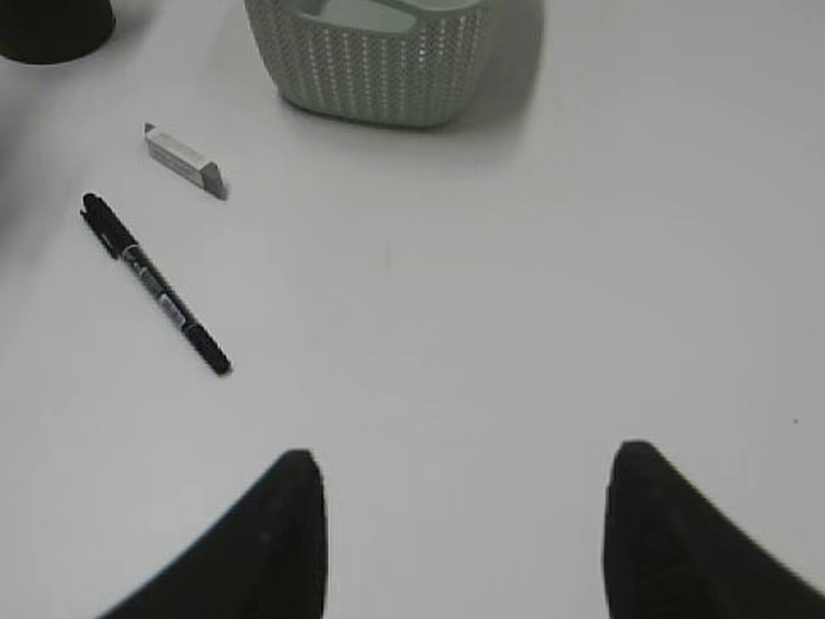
Q1. What translation, sideways and vertical only, points the jaws at the basket near (x=376, y=36)? Report lengths in cm.
A1. left: 4.4 cm / up: 3.4 cm

Q2. L/R offset to the eraser near (x=184, y=159) from the tips? Report lengths in cm.
A2. left: 15.1 cm

Q3. Along the approach direction, how far is the basket near (x=376, y=36) past the fingertips? Report lengths in cm.
A3. 37.6 cm

